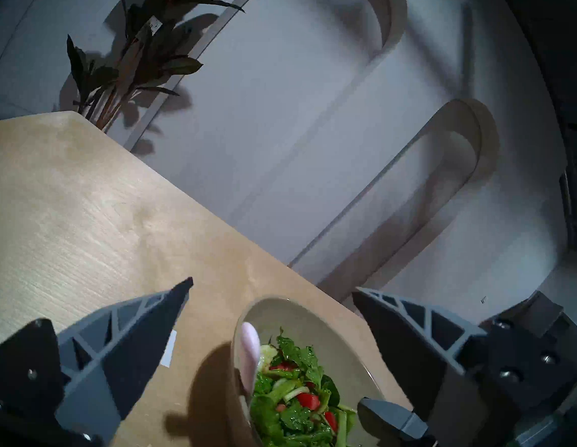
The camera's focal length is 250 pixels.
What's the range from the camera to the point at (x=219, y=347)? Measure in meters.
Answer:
0.280 m
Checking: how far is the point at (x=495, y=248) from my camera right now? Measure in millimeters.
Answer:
2298 mm
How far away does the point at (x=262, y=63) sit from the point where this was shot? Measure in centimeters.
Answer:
150.1 cm
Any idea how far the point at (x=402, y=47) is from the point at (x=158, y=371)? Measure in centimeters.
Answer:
193.2 cm
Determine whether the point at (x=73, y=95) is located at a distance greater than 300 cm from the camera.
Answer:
no
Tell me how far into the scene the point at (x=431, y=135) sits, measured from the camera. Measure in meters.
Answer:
1.915 m
